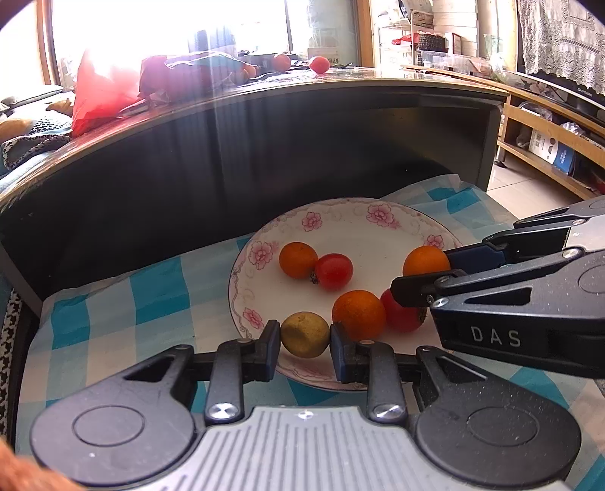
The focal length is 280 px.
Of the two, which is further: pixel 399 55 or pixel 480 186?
pixel 399 55

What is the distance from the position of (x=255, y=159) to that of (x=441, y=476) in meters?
0.237

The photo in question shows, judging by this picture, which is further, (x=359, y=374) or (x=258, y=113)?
(x=258, y=113)

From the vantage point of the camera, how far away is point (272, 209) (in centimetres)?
26.6

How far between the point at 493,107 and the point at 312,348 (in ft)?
1.213

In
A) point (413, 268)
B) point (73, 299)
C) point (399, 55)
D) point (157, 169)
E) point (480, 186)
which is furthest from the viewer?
point (399, 55)

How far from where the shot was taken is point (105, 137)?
15.8 cm

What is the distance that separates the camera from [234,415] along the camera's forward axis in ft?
0.189

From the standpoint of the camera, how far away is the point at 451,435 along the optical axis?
45 millimetres

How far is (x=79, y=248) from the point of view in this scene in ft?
0.688

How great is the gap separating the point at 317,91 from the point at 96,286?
28.2 centimetres

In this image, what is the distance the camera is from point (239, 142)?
208mm

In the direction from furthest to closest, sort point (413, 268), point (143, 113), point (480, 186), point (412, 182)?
point (480, 186) → point (412, 182) → point (143, 113) → point (413, 268)

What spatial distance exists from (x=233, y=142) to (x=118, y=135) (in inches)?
3.70

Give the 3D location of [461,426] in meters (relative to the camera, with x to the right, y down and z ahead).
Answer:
(0.035, 0.036, 0.047)

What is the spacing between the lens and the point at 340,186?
0.915 feet

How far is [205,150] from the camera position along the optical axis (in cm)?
20.1

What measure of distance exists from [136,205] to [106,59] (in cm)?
41.2

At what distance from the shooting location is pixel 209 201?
0.236 metres

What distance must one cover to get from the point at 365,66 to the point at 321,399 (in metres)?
2.865

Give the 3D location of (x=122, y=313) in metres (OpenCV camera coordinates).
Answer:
(-0.168, 0.047, 0.218)

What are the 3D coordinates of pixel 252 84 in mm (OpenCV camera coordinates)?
(-56, -191, 256)

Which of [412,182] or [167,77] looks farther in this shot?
[412,182]
